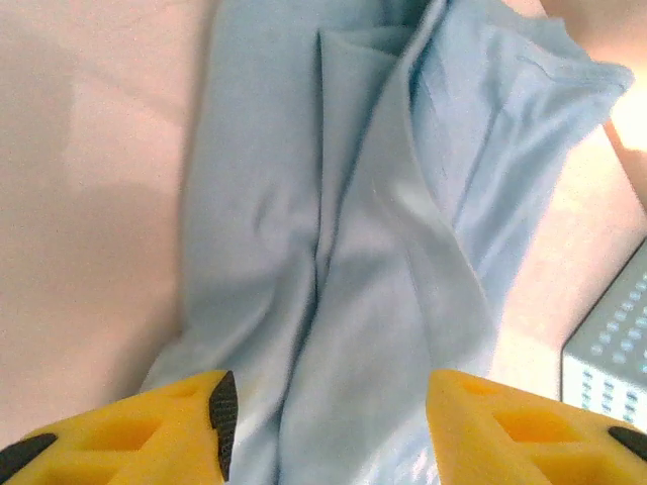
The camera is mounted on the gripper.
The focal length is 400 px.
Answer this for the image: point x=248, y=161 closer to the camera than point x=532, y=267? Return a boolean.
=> true
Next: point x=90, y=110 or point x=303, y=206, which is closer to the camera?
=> point x=90, y=110
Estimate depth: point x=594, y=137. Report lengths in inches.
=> 10.3 in
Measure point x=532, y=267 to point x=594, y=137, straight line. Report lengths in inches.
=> 3.8 in
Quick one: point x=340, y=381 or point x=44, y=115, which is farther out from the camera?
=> point x=340, y=381
